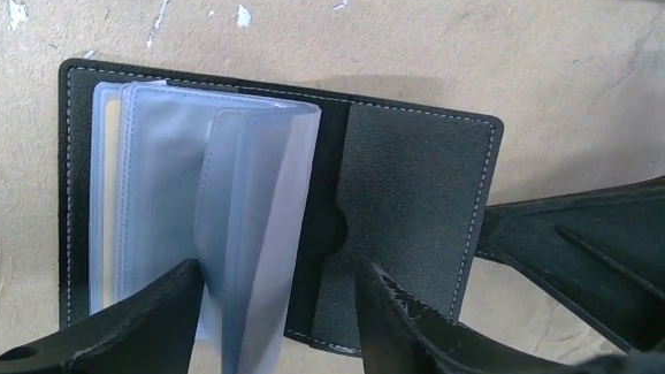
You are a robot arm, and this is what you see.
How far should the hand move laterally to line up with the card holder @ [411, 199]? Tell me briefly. For the card holder @ [411, 199]: 4.7 centimeters to the right.
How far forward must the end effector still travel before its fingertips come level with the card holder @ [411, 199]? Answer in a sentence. It's 2.5 centimeters.
